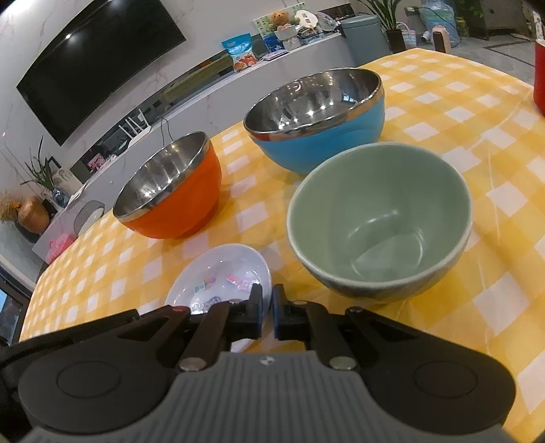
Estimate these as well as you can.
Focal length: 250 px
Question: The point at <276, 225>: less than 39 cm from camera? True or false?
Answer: true

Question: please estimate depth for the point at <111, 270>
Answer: 29.3 cm

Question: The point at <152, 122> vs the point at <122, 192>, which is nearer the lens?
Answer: the point at <122, 192>

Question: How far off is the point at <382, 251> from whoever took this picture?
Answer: 14.6 cm

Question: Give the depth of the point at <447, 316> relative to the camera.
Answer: 10.5 cm

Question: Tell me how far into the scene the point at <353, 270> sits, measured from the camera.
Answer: 14.7 cm

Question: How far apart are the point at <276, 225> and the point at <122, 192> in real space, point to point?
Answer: 18.2 cm

